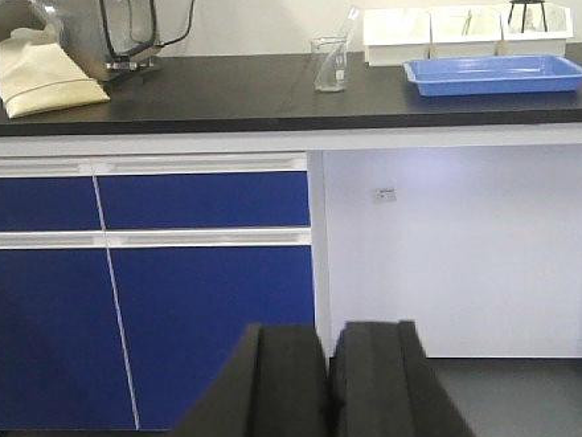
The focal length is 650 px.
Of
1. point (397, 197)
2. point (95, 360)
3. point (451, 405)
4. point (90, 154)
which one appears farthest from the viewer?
point (397, 197)

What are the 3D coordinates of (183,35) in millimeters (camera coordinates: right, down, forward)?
(-295, -503, 1807)

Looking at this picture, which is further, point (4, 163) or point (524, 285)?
point (524, 285)

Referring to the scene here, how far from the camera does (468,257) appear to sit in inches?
61.61

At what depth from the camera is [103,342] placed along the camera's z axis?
133.9 cm

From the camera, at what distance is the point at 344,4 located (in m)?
1.721

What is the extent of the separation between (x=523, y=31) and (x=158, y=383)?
3.686 feet

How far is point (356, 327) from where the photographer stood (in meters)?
0.102

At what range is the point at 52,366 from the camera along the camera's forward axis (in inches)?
54.24

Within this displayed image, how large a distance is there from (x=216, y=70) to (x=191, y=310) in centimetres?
60.6

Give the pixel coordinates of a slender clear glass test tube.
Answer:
[347,28]

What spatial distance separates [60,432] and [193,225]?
2.192 feet

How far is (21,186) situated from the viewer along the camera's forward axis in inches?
48.69

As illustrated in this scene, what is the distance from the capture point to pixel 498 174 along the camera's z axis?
148.0 cm

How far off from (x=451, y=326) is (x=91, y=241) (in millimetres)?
895

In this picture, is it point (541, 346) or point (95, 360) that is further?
point (541, 346)

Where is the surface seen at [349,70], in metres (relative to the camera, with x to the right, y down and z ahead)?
(0.134, -0.336, 1.475)

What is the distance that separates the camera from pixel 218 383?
0.093 meters
